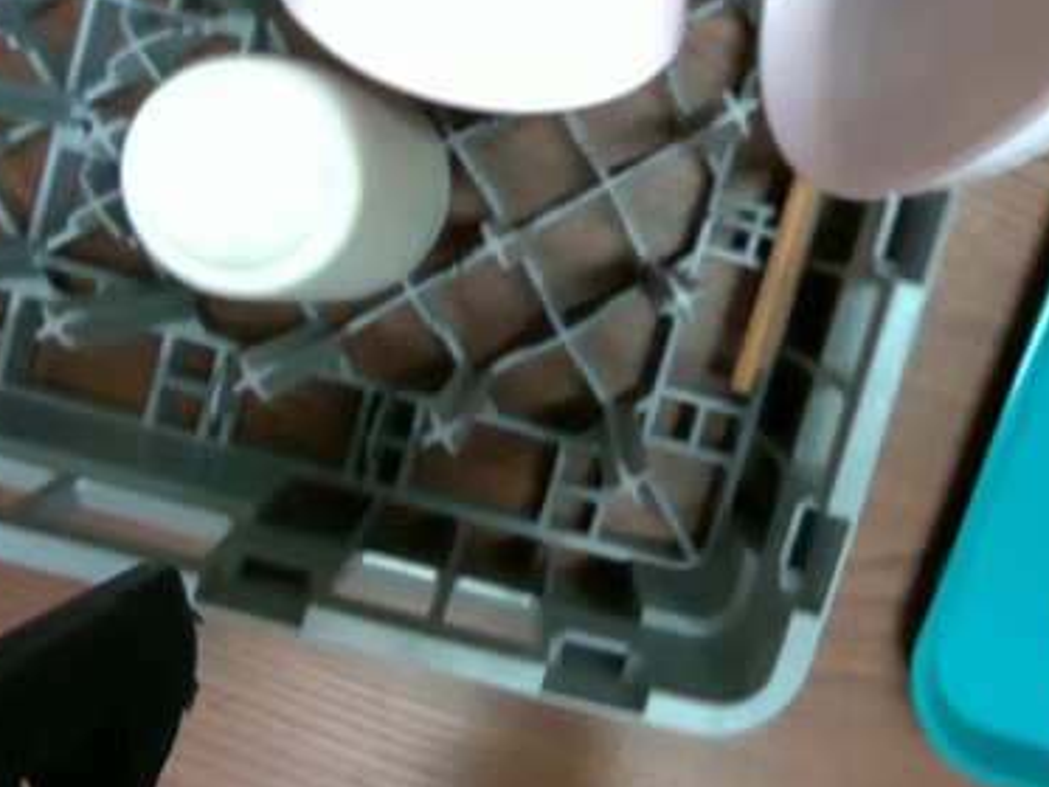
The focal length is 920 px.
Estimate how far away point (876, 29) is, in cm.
26.3
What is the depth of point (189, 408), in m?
0.322
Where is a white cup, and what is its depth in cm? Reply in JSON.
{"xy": [285, 175], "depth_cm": 21.5}
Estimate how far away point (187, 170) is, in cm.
21.2
